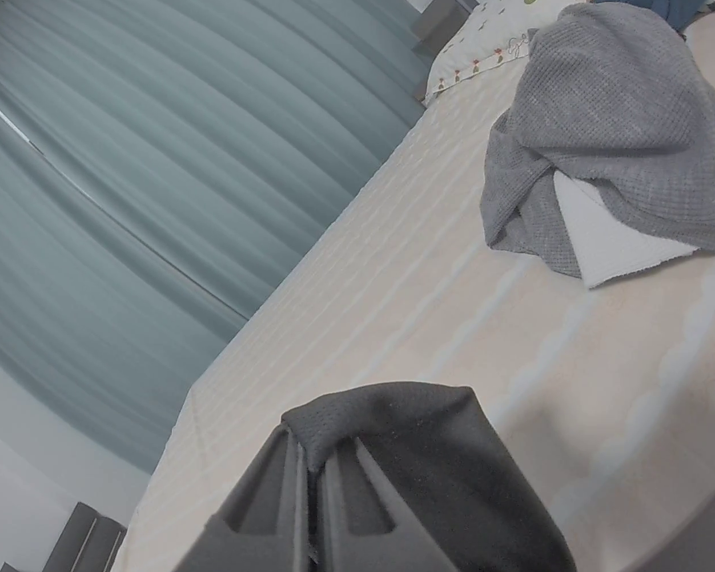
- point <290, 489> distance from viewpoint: 0.061m.
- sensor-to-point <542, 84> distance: 0.168m.
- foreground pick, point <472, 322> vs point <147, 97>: Point <472, 322>.
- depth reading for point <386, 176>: 0.821m.
